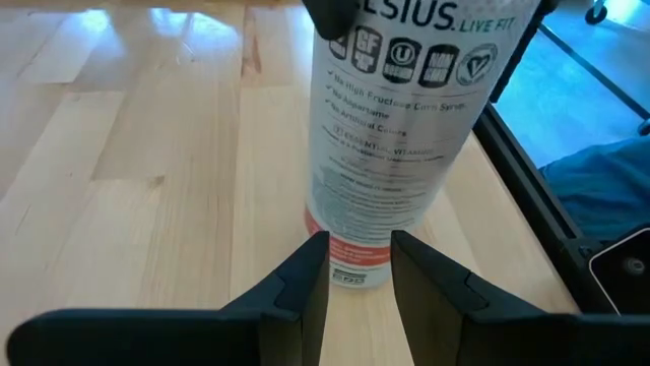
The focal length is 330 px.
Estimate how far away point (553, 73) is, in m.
1.584
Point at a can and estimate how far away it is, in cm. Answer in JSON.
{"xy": [404, 75], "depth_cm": 8.1}
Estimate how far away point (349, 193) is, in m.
0.116
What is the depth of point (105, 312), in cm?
3.6
